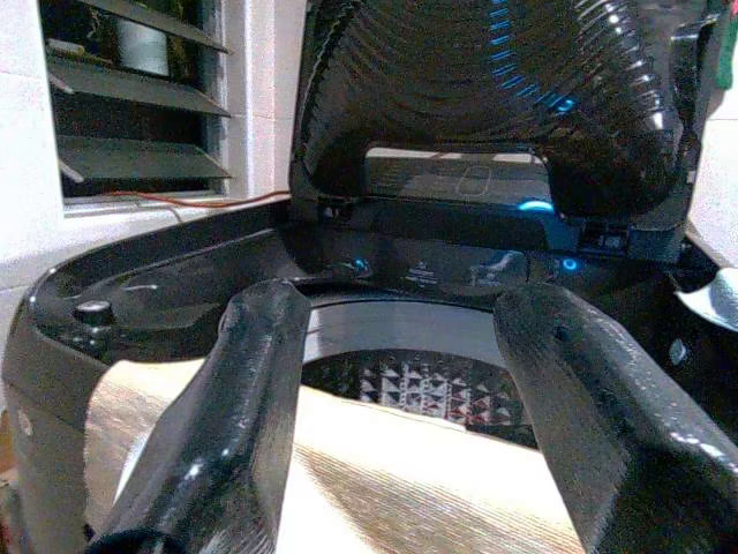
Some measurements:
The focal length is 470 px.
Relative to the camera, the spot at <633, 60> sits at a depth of forty-six centimetres.
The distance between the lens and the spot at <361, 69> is fifty-nine centimetres.
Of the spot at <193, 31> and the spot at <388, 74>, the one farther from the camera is the spot at <193, 31>.
